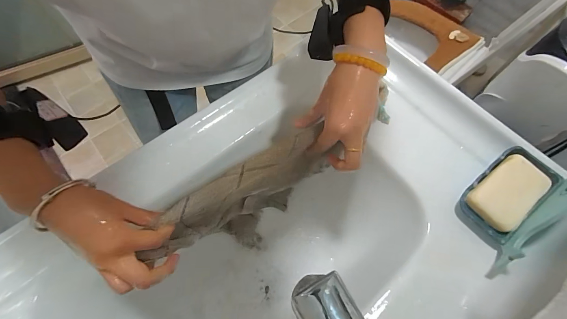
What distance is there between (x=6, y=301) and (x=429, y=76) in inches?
25.54

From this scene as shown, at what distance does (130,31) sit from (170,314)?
391 millimetres

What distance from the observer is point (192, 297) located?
43.0 centimetres

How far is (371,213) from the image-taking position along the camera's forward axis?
17.18 inches

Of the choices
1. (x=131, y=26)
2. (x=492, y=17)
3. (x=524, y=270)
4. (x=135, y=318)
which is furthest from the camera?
(x=492, y=17)

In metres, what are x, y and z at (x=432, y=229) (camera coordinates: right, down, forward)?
(0.204, 0.096, 0.375)

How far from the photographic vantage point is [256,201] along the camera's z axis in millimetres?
454

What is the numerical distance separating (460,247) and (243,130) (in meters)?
0.344

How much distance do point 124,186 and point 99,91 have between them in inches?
57.58

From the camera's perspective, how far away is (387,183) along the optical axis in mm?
425

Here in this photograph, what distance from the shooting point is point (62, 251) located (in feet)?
1.205

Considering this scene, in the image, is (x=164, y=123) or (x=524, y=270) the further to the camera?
(x=164, y=123)

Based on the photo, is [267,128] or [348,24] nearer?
[348,24]

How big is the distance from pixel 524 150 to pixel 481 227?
125mm

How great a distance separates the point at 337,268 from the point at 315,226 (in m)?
0.075

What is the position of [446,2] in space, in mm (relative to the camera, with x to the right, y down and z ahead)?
(841, -812, 1417)

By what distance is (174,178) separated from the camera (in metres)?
0.391

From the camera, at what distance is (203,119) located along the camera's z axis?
41.5cm

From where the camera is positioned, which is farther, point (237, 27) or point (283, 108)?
point (283, 108)

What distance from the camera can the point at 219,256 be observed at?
0.461 metres

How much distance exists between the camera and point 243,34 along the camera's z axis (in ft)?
1.202

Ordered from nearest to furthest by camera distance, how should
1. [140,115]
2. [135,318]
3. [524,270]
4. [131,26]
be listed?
[131,26], [524,270], [135,318], [140,115]

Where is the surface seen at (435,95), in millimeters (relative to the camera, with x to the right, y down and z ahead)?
(244, -102, 440)
